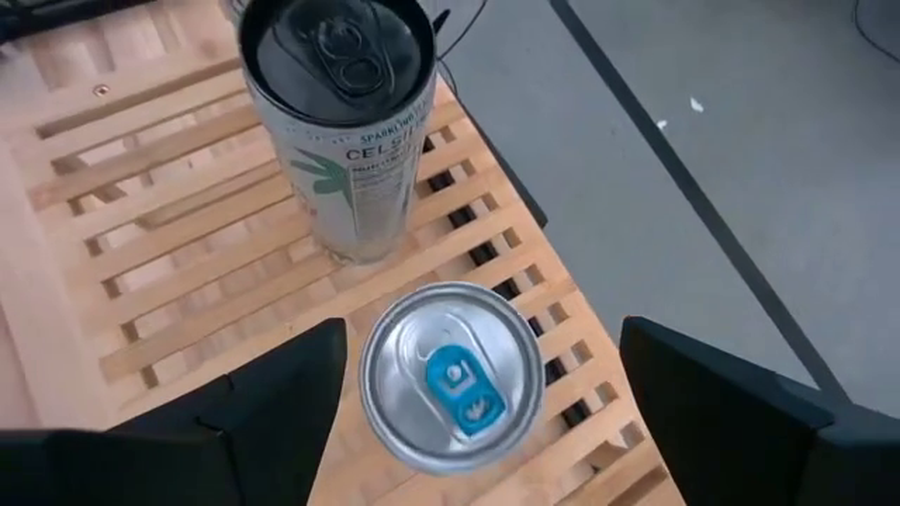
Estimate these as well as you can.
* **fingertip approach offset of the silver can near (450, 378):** 11 millimetres.
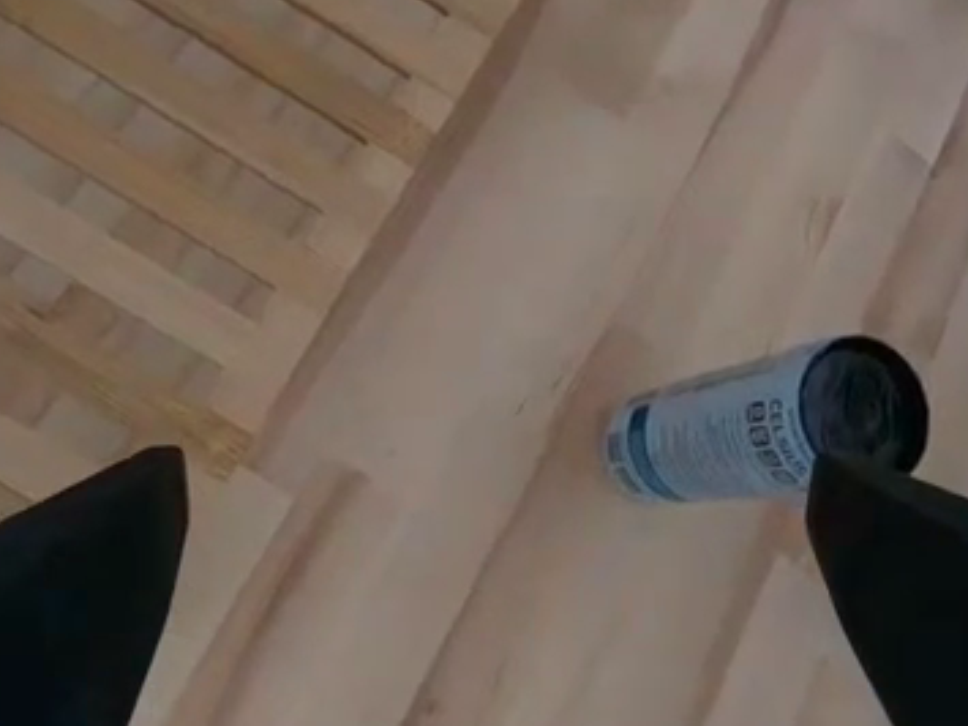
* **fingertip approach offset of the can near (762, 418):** 196 millimetres.
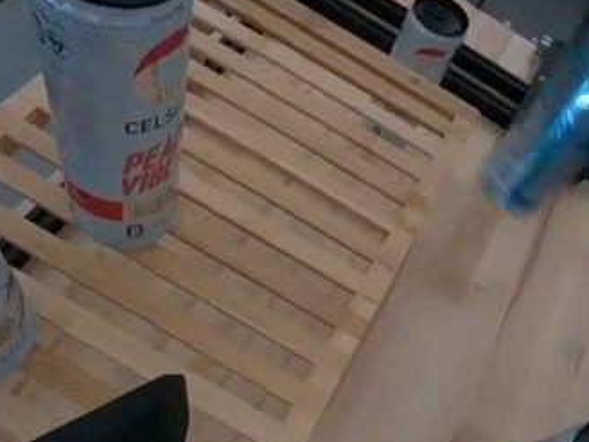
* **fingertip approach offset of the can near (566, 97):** 312 millimetres.
